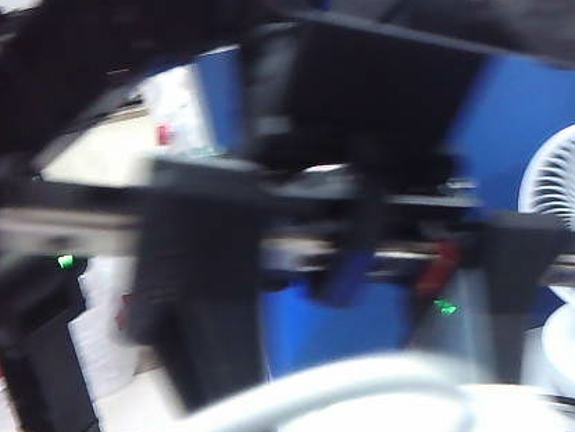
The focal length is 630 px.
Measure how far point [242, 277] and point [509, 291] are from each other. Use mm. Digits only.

70

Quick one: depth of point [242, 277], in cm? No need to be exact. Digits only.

14

